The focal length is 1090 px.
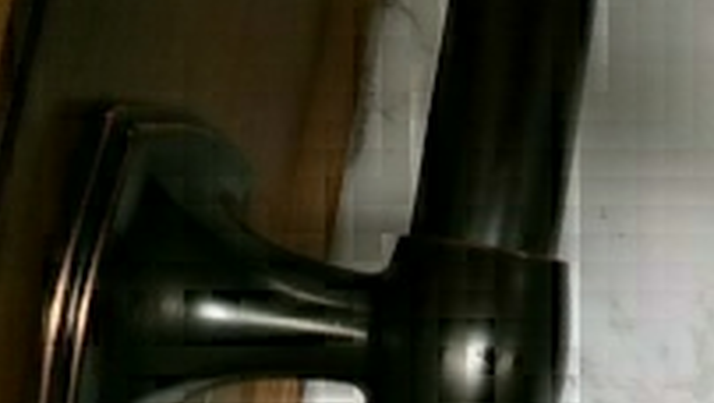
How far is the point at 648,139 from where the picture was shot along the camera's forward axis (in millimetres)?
214

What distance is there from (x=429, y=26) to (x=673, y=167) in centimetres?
5.8

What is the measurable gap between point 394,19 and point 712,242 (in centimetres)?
8.0

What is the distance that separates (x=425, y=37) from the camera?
226mm

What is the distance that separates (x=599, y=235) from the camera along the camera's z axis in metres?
0.215

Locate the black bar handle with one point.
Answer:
[510, 51]

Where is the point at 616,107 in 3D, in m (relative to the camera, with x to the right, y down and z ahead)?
(0.052, -0.019, 0.216)

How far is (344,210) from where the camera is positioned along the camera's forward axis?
22.8 cm

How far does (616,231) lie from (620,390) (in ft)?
0.101

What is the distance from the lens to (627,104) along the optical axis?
0.216 m

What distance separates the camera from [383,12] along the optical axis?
0.230 meters

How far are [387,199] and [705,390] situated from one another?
73 mm

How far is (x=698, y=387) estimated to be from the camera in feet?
0.683

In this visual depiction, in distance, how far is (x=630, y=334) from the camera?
212mm

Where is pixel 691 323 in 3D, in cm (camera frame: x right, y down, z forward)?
(6.5, 2.4, 20.9)
